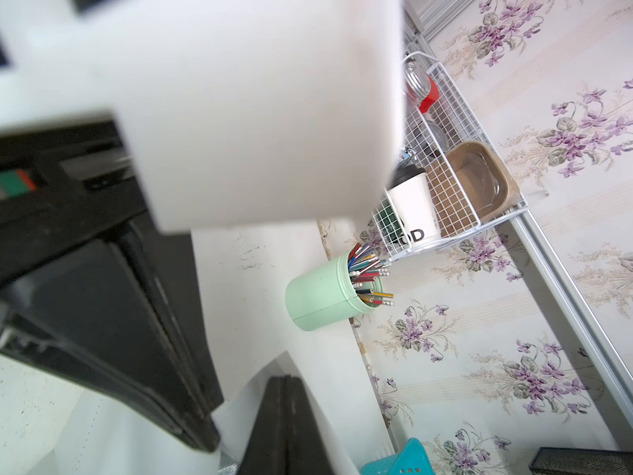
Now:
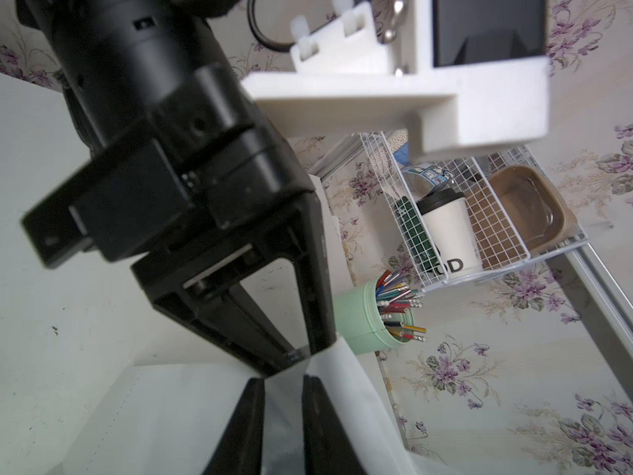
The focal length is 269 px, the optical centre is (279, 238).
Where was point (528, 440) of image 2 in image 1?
[480, 382]
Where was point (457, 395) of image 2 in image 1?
[422, 352]
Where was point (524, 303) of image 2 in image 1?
[477, 266]
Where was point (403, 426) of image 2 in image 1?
[375, 384]
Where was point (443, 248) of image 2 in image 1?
[406, 220]
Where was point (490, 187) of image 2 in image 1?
[447, 162]
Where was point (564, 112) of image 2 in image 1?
[511, 92]
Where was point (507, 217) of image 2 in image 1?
[461, 189]
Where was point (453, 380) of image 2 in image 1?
[418, 339]
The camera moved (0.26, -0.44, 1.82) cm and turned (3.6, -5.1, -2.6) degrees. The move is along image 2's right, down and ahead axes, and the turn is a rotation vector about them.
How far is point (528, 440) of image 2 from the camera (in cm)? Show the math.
Match in image 1: (480, 382)
Lens distortion: small, but non-square pixels can throw off triangulation
Depth by eye ≈ 44.7 cm
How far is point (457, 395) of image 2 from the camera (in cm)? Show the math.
Match in image 1: (422, 352)
Lens distortion: small, but non-square pixels can throw off triangulation
Depth by eye ≈ 52.4 cm
